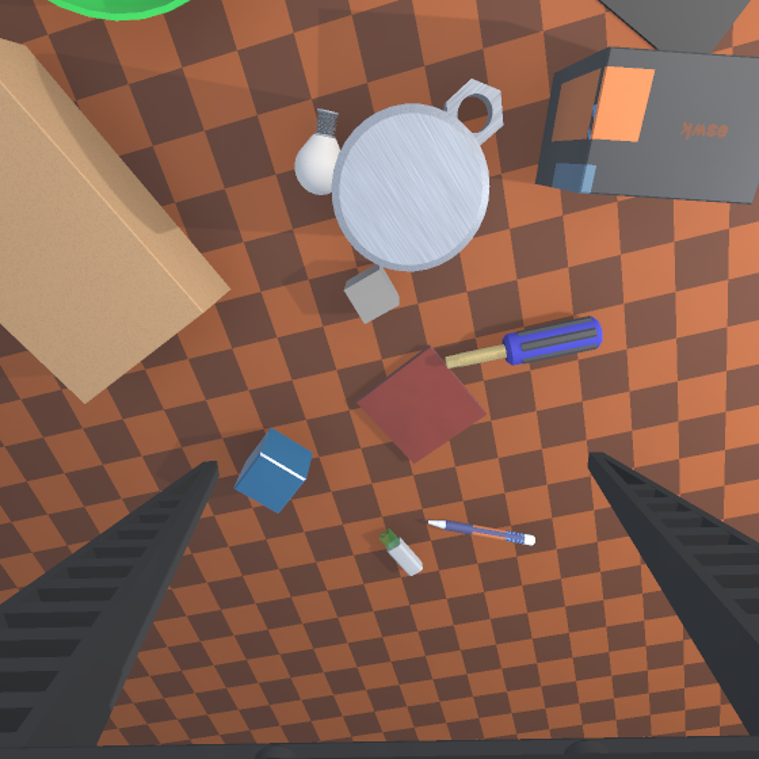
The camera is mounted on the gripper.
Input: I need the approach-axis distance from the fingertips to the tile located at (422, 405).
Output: 240mm
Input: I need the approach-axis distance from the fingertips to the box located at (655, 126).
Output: 153mm
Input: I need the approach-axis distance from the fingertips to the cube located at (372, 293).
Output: 217mm
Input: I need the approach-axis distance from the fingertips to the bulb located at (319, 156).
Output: 212mm
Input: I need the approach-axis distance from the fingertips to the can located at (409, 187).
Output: 131mm
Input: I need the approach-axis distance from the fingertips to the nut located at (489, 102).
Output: 223mm
